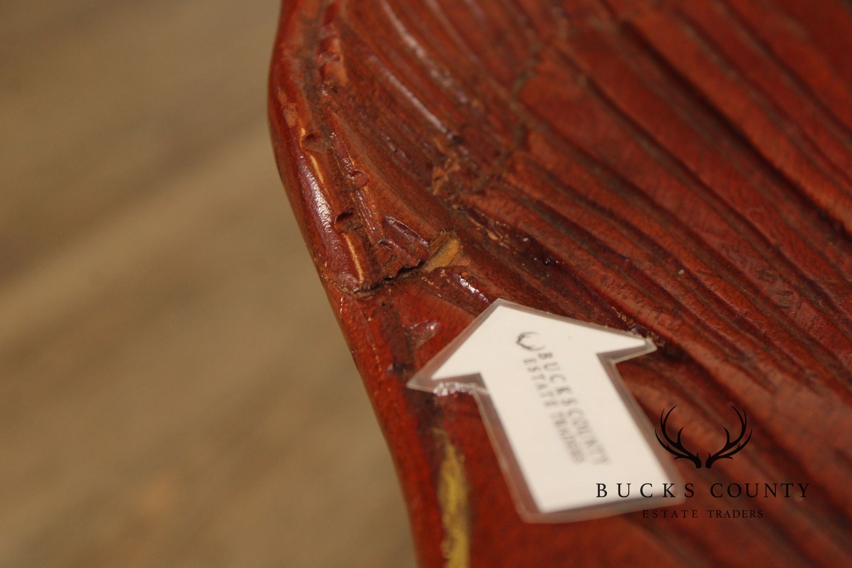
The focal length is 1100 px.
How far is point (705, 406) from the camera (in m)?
0.207
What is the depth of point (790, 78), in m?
0.254
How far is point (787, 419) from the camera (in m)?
0.204
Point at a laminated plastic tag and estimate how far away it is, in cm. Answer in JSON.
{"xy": [556, 412], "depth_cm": 19.6}
